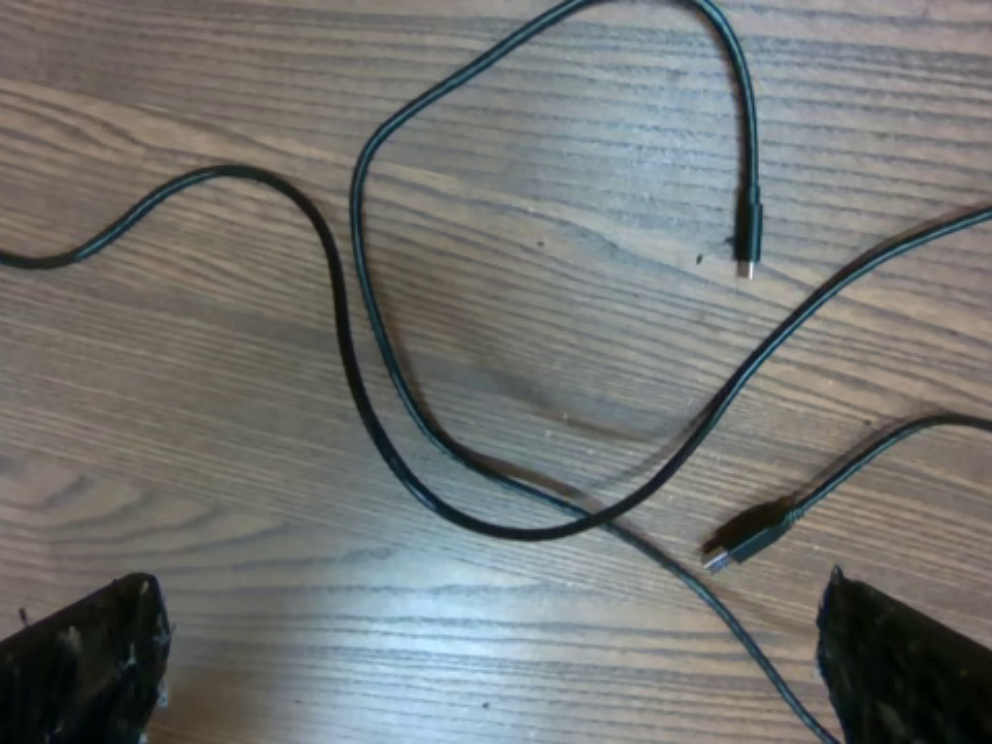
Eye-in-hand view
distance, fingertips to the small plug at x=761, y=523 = 22.9 cm
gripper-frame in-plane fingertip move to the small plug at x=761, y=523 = 11.4 cm to the right and 11.4 cm down
